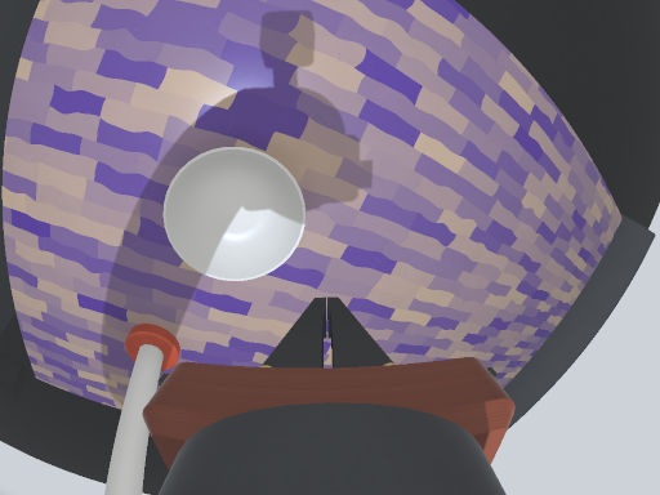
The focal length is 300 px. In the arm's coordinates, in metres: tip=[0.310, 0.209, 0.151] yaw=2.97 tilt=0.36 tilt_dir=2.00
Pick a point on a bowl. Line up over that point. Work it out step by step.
Bowl: pixel (233, 213)
Going straight down, the gripper lands at: (289, 200)
Gap right in the picture: about -0.064 m
Gap up in the picture: about -0.015 m
Picture right, in the arm's axes = (cos(yaw), sin(yaw)) = (cos(2.97), sin(2.97)) = (-0.985, 0.171)
Picture up, in the arm's axes = (-sin(yaw), cos(yaw)) = (-0.171, -0.985)
Move = gap right * picture right + gap up * picture up = -0.064 * (-0.985, 0.171) + (-0.015) * (-0.171, -0.985) = (0.066, 0.004) m
Goal = tip + move = (0.310, 0.209) + (0.066, 0.004) = (0.376, 0.213) m
Distance to move = sqrt(0.066^2 + 0.004^2) = 0.066 m
Lined up to begin with (within 0.02 m)? 0.066 >= 0.02, so no
